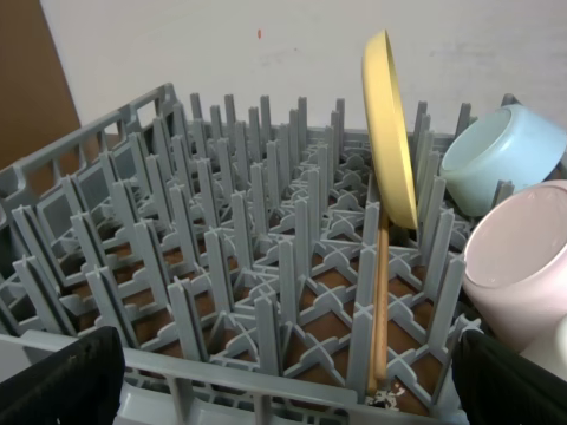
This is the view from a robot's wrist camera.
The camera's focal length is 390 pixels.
Q1. Which sits in front relative to the camera, the spot at <471, 191> or the spot at <98, 131>?
A1. the spot at <471, 191>

Q2. Which sits in front relative to the camera, the spot at <388, 129> or the spot at <510, 132>?
A2. the spot at <388, 129>

Q3. Which sits in front relative to the camera, the spot at <449, 162> or the spot at <441, 203>?
A3. the spot at <441, 203>

Q4. How far is the spot at <471, 191> away from the spot at <97, 406>? Round it.
A4. about 0.35 m

Q5. how far away is the spot at <449, 162> from the spot at <388, 129>
Round it.
A5. about 0.14 m

Q6. Tell me if the spot at <97, 406> is beyond 0.05 m from the camera.
A6. yes

